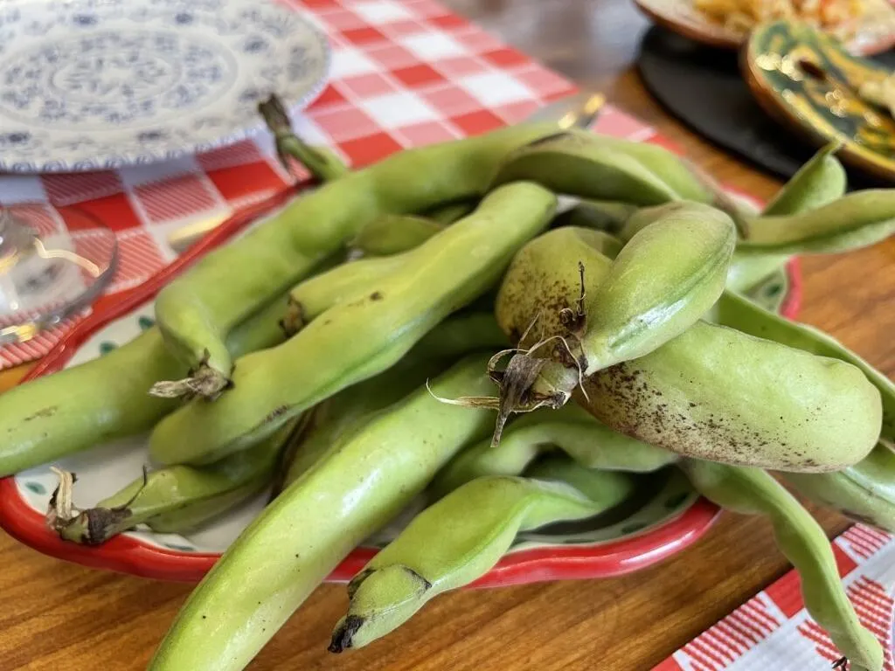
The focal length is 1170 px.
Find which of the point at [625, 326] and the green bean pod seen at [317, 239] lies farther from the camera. Of the two, the point at [625, 326] and the green bean pod seen at [317, 239], the farther is the green bean pod seen at [317, 239].
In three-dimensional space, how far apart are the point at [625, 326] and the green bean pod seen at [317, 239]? The straight-line distance between the point at [625, 326] and the green bean pod seen at [317, 239] is 132mm.
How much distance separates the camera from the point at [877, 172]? The range from the camera to the point at [877, 172] is 487mm.
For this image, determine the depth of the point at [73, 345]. The point at [73, 345] sits 361mm from the camera.
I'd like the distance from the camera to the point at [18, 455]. The estimated depth of the point at [18, 455] from the camera is 325mm.
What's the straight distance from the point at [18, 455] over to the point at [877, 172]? A straight line from the point at [18, 455] to the point at [877, 172] would be 355mm long.
